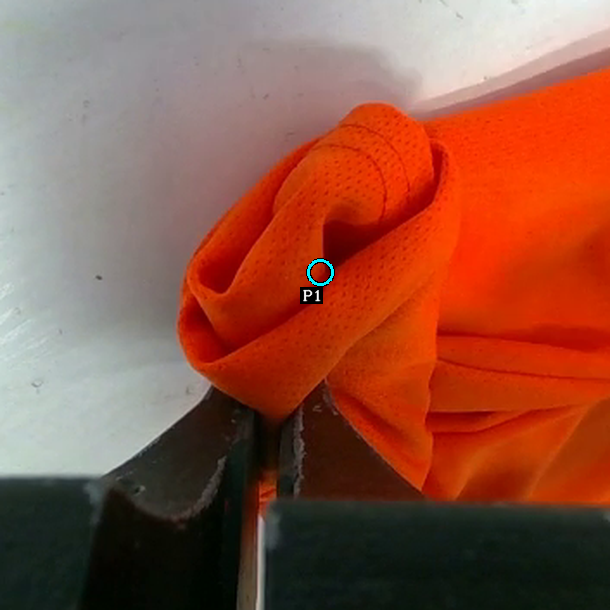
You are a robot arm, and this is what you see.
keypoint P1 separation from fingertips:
39 mm
